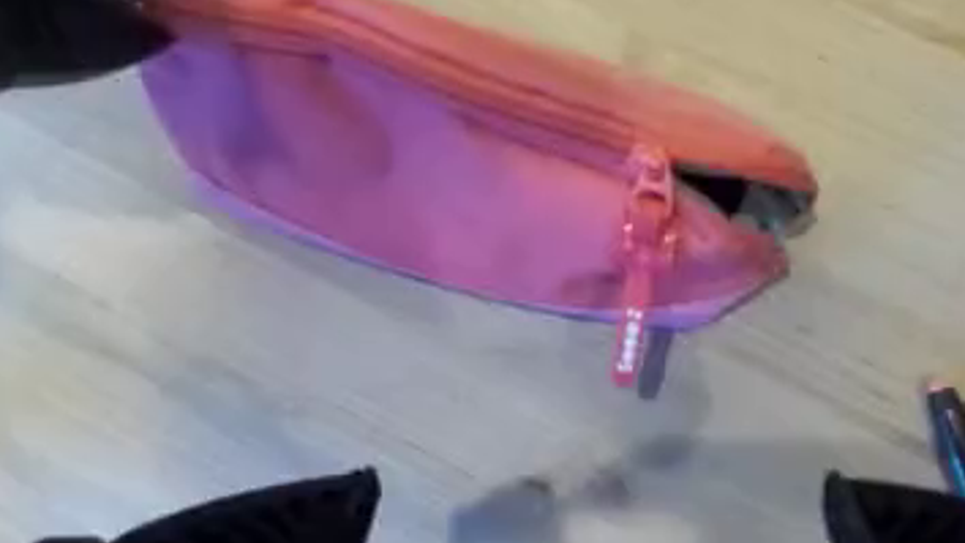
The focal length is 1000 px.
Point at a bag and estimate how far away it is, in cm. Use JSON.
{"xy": [538, 178], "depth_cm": 29.9}
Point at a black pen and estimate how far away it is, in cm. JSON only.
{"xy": [963, 435], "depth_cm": 35.0}
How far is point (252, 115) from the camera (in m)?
0.309
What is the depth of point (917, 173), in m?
0.363
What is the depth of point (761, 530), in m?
0.361
